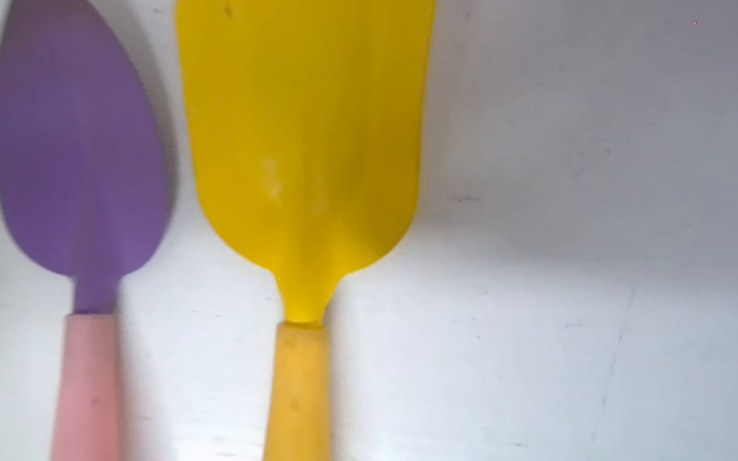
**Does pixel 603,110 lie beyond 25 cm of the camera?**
no

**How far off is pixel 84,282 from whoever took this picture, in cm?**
approximately 15.0 cm

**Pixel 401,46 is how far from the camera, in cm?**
approximately 13.3 cm

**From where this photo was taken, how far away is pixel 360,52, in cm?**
approximately 13.5 cm

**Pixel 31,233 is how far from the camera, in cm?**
approximately 15.3 cm

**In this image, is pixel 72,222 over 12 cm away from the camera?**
yes

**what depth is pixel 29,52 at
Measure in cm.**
approximately 14.2 cm

